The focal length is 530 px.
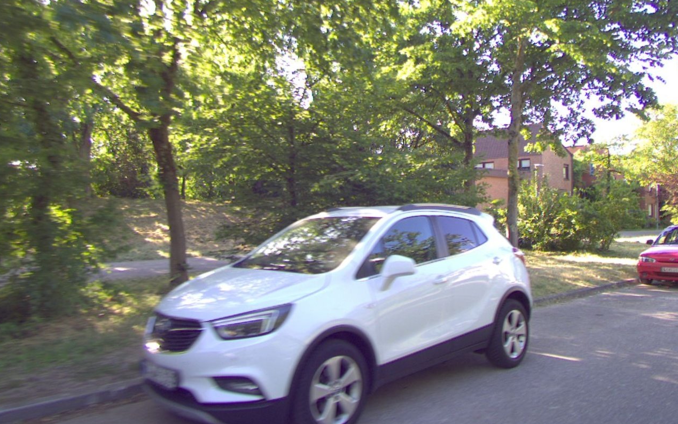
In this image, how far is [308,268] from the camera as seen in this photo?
13.6ft

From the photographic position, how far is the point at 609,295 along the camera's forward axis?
10163 millimetres

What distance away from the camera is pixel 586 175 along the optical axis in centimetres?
5378

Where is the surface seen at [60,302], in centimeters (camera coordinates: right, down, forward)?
(-352, 109, 663)

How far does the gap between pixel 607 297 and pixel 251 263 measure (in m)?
7.91

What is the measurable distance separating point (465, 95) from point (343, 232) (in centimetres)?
1393

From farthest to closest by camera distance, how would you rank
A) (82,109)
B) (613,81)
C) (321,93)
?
(82,109) > (613,81) > (321,93)

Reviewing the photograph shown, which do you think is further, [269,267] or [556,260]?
[556,260]

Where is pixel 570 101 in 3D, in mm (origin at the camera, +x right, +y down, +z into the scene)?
(7523, -3476, 17400)

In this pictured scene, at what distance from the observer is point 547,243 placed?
19593mm

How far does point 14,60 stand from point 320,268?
21.1 ft

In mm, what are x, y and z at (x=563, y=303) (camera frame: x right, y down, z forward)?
(3927, 1545, 9395)

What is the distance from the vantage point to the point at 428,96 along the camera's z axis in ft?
59.9

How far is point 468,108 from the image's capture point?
17.3 metres

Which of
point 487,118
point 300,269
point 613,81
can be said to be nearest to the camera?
point 300,269

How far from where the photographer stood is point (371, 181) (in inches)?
438

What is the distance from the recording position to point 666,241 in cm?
1239

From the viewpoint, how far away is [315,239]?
15.2 ft

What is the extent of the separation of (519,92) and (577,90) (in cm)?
525

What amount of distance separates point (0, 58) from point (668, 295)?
11670 mm

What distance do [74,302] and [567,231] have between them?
16168 mm

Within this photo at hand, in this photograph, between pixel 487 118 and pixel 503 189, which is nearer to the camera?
pixel 487 118

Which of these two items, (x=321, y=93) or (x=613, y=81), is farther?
(x=613, y=81)
